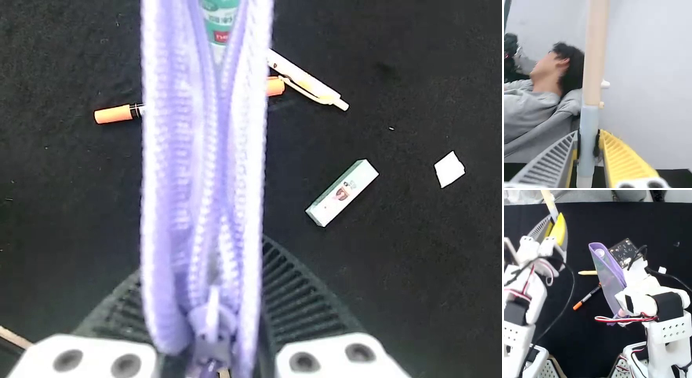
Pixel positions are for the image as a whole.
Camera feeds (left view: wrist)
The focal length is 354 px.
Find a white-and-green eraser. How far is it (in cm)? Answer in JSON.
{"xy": [341, 191], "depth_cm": 27.6}
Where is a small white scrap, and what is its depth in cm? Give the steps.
Position in the image: (450, 168)
Edge pixels: (437, 177), (459, 161)
Size in pixels = √((459 - 437)² + (177 - 161)²) = 27 px
Real size ≈ 2.4 cm
Depth = focal length × real size / size in pixels = 354 × 2.4 / 27 = 31.5 cm
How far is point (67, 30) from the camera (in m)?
0.26
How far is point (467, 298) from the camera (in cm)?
29.7
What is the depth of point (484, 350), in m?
0.30
